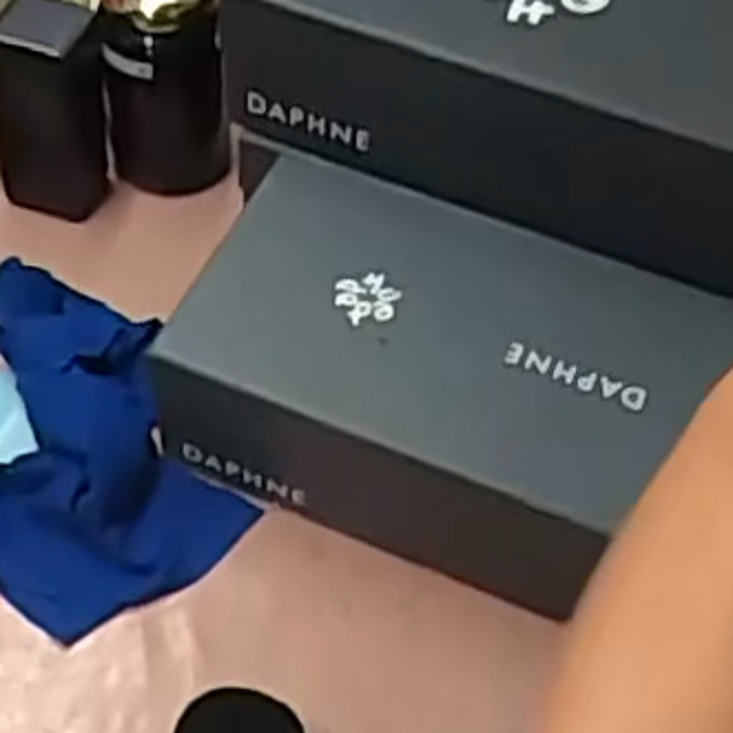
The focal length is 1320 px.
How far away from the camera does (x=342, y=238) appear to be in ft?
2.286

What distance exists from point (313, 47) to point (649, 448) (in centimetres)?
26.4

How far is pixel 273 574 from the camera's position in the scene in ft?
2.229

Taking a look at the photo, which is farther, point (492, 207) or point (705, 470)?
point (492, 207)

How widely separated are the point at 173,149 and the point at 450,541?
323 millimetres

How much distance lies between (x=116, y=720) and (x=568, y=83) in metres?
0.379

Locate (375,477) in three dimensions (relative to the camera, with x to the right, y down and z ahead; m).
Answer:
(0.004, 0.055, 0.651)

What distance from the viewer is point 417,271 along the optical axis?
694 millimetres

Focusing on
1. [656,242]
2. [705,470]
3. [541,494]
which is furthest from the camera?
[656,242]

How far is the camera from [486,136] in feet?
2.253

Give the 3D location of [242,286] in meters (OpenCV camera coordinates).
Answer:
(-0.063, -0.040, 0.669)

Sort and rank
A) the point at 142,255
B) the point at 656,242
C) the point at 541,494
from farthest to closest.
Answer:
the point at 142,255
the point at 656,242
the point at 541,494

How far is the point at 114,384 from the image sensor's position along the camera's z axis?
714 millimetres

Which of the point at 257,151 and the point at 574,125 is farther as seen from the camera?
the point at 257,151

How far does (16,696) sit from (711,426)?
39.5cm

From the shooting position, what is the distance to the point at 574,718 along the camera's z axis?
1.172 feet

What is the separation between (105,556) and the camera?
0.667 meters

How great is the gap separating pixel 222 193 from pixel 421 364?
24.2 cm

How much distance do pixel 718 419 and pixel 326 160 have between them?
396 millimetres

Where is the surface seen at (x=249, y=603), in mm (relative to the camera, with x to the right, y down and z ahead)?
(-60, 122, 667)

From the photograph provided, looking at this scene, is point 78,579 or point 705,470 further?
point 78,579

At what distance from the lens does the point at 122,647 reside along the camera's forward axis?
0.652m

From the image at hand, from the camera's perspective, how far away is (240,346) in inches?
25.36
